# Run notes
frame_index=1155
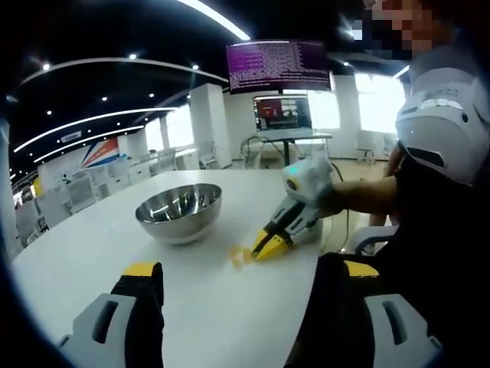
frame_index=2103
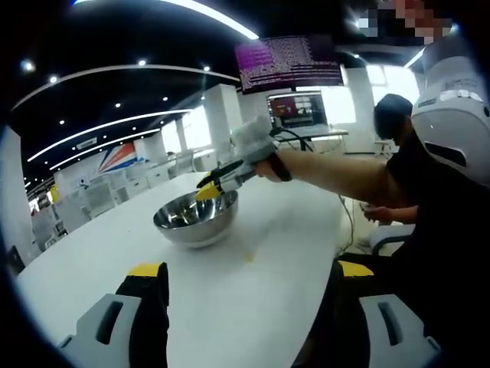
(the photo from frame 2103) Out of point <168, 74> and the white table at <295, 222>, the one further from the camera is point <168, 74>.
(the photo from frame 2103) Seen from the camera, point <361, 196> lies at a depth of 0.27 metres.
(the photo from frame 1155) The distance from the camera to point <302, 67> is 0.73 metres.
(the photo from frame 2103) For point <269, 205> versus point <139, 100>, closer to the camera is point <269, 205>.
